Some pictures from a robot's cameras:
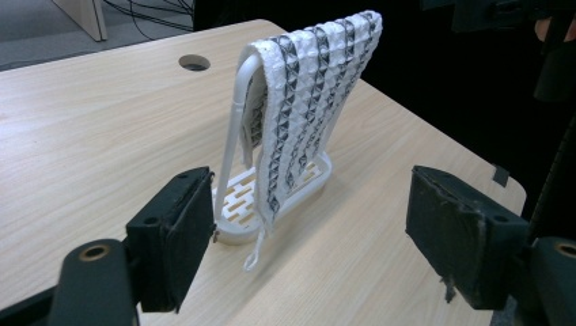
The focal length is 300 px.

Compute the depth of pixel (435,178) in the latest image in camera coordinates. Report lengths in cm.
9.0
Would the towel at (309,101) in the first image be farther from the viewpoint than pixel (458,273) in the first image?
yes
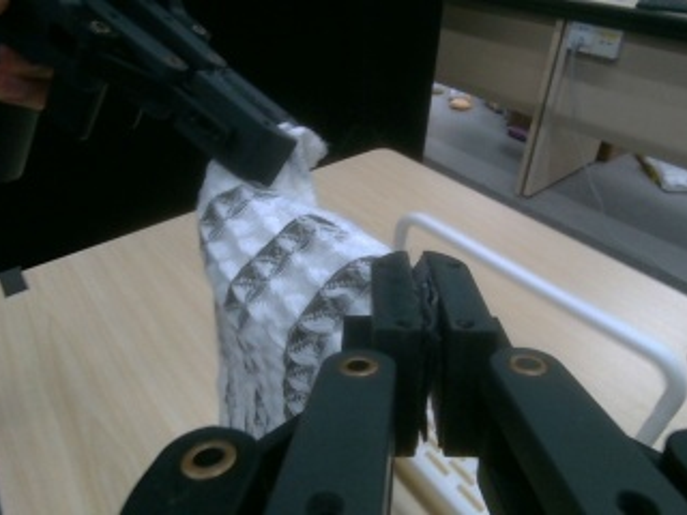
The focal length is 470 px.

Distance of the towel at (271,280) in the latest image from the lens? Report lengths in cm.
13.9
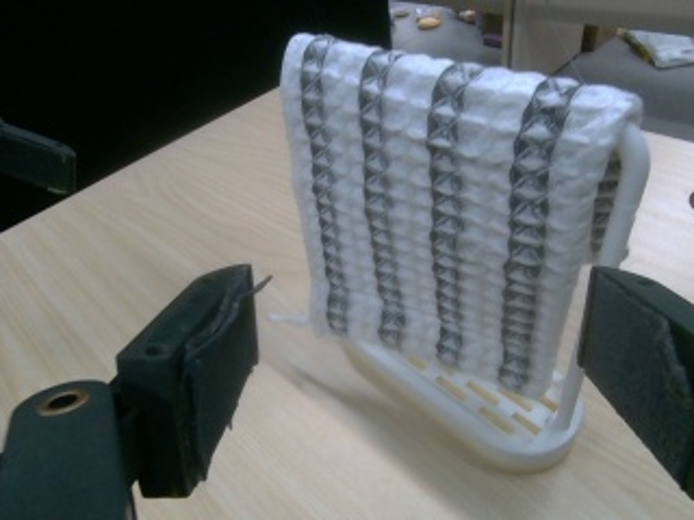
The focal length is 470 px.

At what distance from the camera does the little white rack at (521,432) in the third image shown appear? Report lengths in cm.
24.8
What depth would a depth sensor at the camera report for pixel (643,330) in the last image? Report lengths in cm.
7.7
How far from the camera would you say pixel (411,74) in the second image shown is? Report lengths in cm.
146.7
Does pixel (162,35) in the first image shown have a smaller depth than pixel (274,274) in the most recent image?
no
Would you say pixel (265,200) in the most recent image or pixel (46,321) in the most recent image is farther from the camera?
pixel (265,200) in the most recent image
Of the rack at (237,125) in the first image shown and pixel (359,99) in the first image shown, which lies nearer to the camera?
rack at (237,125) in the first image shown
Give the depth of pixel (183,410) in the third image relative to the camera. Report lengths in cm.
6.8
